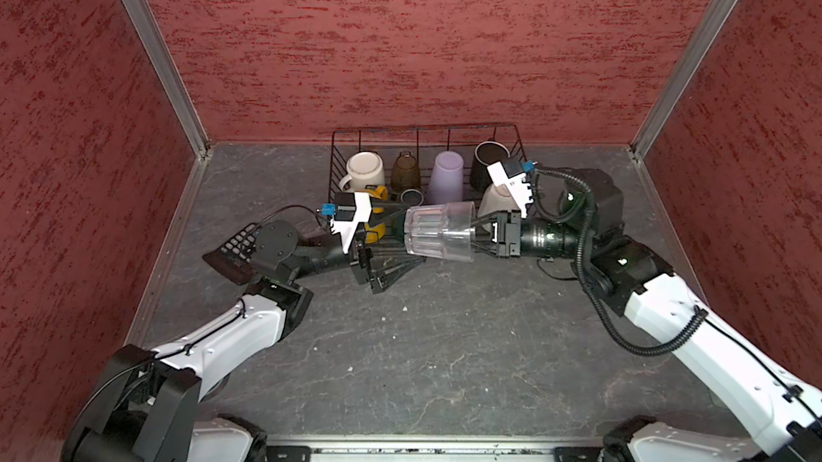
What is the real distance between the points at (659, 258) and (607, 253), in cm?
5.7
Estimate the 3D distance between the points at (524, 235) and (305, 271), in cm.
31.6
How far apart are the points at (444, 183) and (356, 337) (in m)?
0.377
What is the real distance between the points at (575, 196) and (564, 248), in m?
0.083
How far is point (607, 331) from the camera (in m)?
0.528
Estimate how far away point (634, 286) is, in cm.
52.7
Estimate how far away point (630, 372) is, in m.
0.865
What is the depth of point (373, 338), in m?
0.904
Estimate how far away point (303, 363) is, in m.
0.868
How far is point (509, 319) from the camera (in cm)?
93.1
